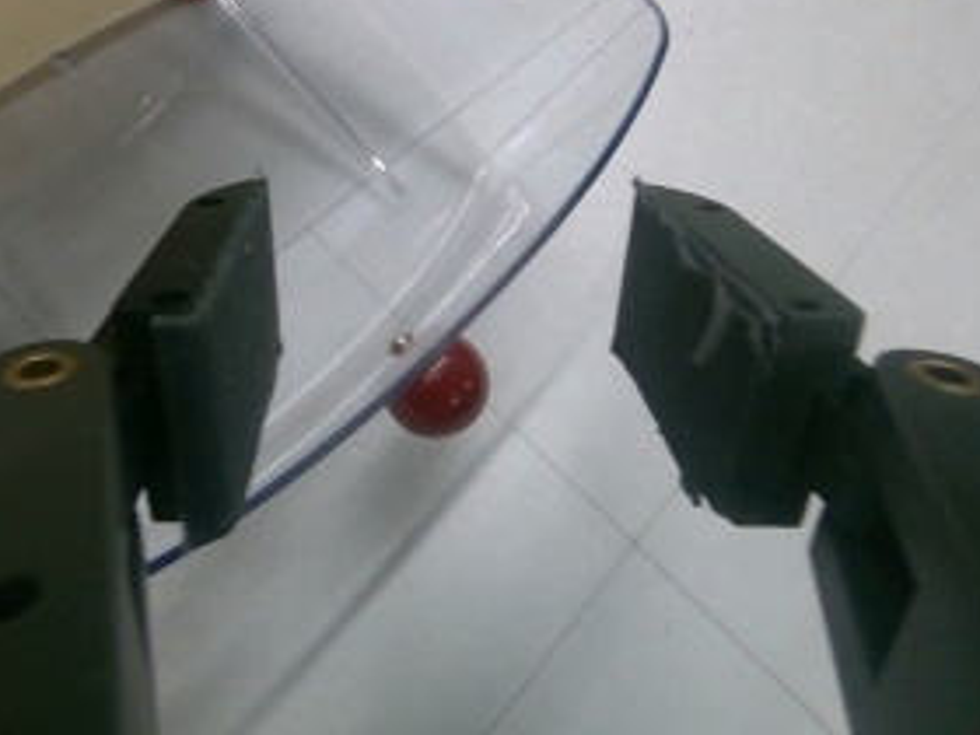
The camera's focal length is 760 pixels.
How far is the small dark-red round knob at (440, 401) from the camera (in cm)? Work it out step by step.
True size: about 1.6 cm
Edges: (410, 430), (485, 361)
Size in pixels = sqrt((485 - 410)^2 + (430 - 361)^2) = 102 px
Distance = focal length * true size / size in pixels = 760 * 1.6 / 102 = 11.9 cm
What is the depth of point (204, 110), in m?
0.175
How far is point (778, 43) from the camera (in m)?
0.211
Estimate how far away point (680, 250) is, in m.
0.093
